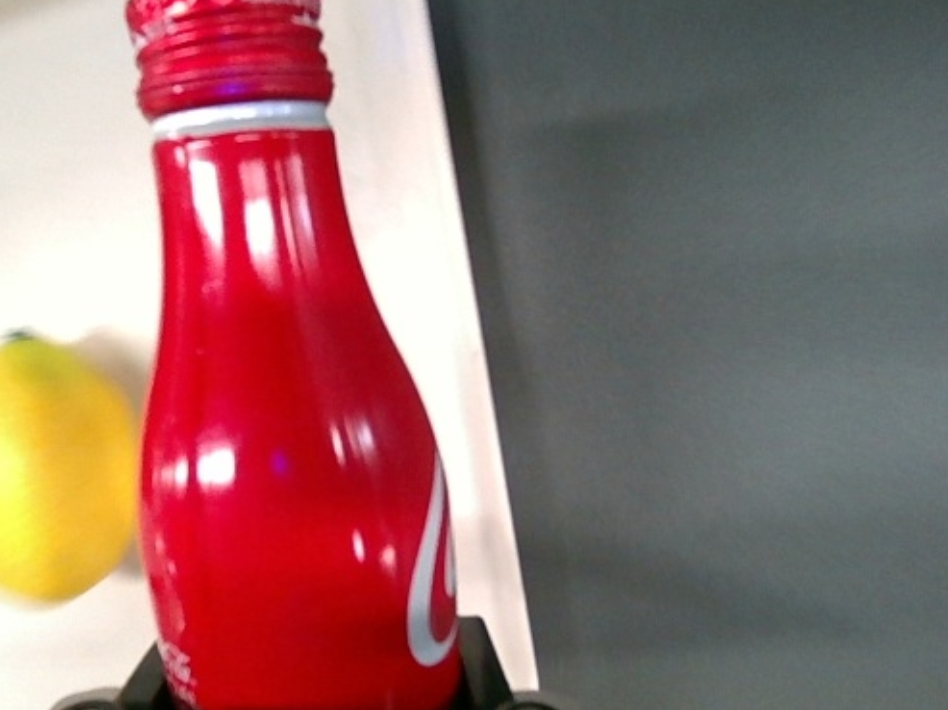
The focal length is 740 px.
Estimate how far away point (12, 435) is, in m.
0.205
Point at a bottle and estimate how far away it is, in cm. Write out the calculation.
Position in the image: (295, 530)
Opposite edges: (145, 428), (420, 399)
Size in the image = √((420 − 145)² + (428 − 399)²) = 277 px
True size ≈ 4.1 cm
Distance from the camera = focal length × true size ÷ size in the image = 740 × 4.1 ÷ 277 = 11.0 cm
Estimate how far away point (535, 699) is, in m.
0.109
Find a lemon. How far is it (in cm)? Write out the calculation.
Position in the image: (39, 451)
Opposite edges: (40, 339), (40, 599)
Size in the image = 599 − 339 = 260 px
True size ≈ 7.6 cm
Distance from the camera = focal length × true size ÷ size in the image = 740 × 7.6 ÷ 260 = 21.6 cm
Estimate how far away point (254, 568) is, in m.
0.105
